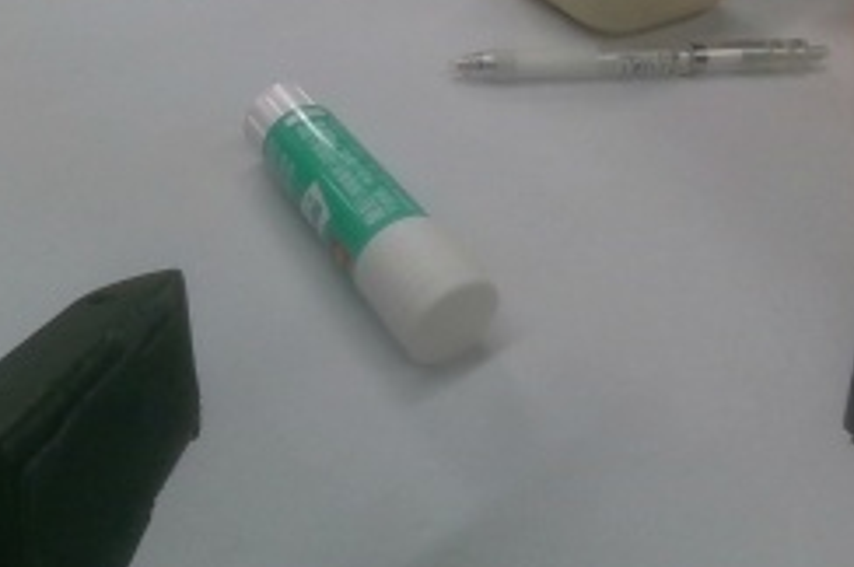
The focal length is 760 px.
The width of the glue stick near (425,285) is 24 mm.
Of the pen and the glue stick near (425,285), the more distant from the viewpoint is the pen.
